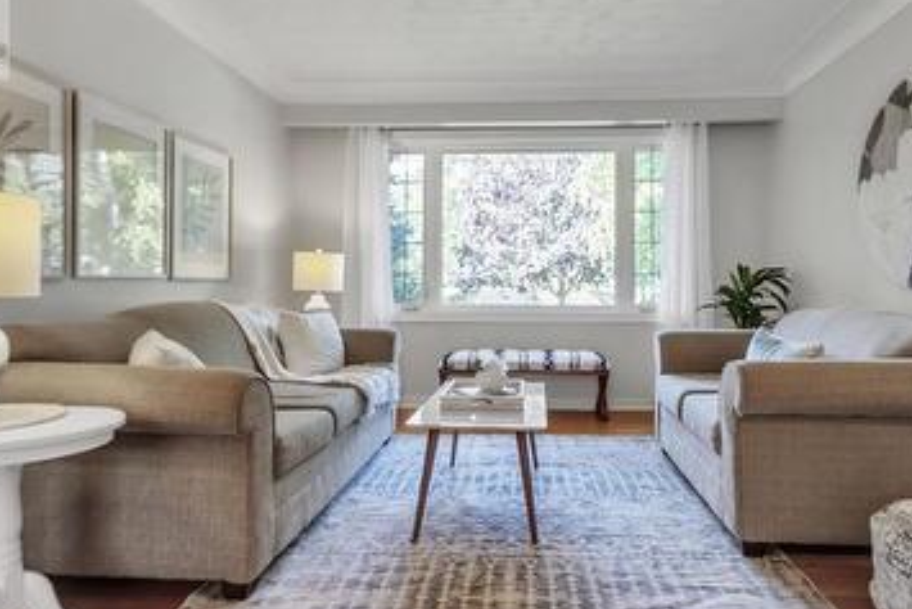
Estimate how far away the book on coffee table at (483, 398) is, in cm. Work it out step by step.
Edges: (441, 398), (523, 395)
Actual size ~ 34.8 cm
Apparent size = sqrt((523 - 441)**2 + (398 - 395)**2) = 82 px
Focal length ~ 670 px
Distance from the camera = focal length * actual size / apparent size = 670 * 34.8 / 82 = 284.3 cm
